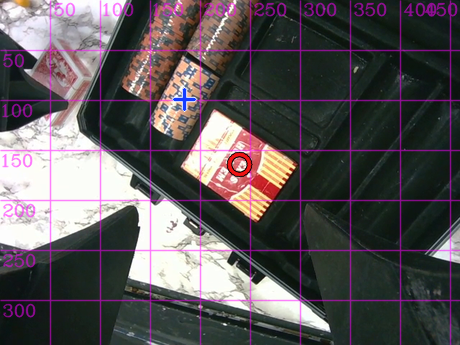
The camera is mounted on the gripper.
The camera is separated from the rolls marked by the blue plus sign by 10 inches.
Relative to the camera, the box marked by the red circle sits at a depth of 10 inches.
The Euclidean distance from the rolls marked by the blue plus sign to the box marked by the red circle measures 3 inches.
